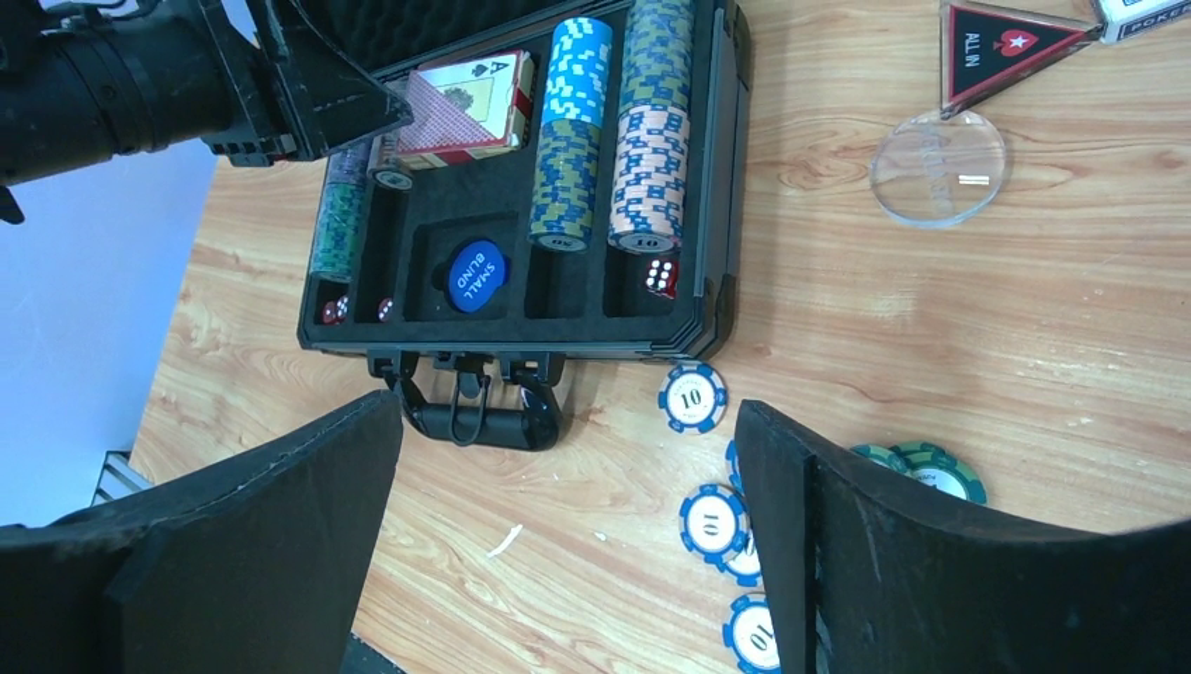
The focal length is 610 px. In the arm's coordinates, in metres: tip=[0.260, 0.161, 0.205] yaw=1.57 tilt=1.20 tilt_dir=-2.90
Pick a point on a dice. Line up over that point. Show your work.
Dice: at (663, 267)
Where the gripper would land: (776, 450)
Offset right in the picture: about -0.036 m
Offset up in the picture: about 0.090 m
Picture right, in the arm's axes = (cos(yaw), sin(yaw)) = (cos(1.57), sin(1.57)) = (0.001, 1.000)
Picture up, in the arm's axes = (-sin(yaw), cos(yaw)) = (-1.000, 0.001)
Move = offset right * picture right + offset up * picture up = -0.036 * (0.001, 1.000) + 0.090 * (-1.000, 0.001) = (-0.090, -0.036) m
Goal = tip + move = (0.260, 0.161) + (-0.090, -0.036) = (0.170, 0.125) m
Length of the move = sqrt((-0.090)^2 + (-0.036)^2) = 0.097 m
Lined up to begin with (within 0.02 m)? 0.097 >= 0.02, so no
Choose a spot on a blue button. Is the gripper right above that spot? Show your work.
Blue button: at (478, 277)
Where the gripper would land: (776, 450)
Offset right in the picture: about -0.173 m
Offset up in the picture: about 0.115 m
Picture right, in the arm's axes = (cos(yaw), sin(yaw)) = (cos(1.57), sin(1.57)) = (0.001, 1.000)
Picture up, in the arm's axes = (-sin(yaw), cos(yaw)) = (-1.000, 0.001)
Move = offset right * picture right + offset up * picture up = -0.173 * (0.001, 1.000) + 0.115 * (-1.000, 0.001) = (-0.115, -0.173) m
Goal = tip + move = (0.260, 0.161) + (-0.115, -0.173) = (0.145, -0.012) m
Length of the move = sqrt((-0.115)^2 + (-0.173)^2) = 0.208 m
Lined up (within 0.02 m)? 0.208 >= 0.02, so no
